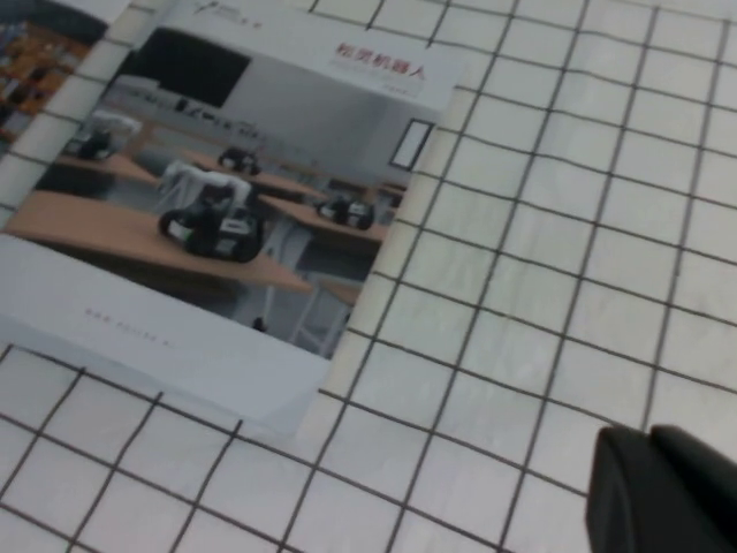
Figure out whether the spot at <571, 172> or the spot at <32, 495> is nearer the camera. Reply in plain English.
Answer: The spot at <32, 495>, it seems.
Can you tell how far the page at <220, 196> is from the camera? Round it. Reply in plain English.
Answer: Roughly 0.42 m from the viewpoint.
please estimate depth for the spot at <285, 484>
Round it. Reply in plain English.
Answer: Around 0.34 m.
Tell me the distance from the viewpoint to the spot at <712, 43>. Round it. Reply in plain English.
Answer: Around 0.46 m.
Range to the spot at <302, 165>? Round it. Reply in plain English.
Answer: The depth is 0.43 m.
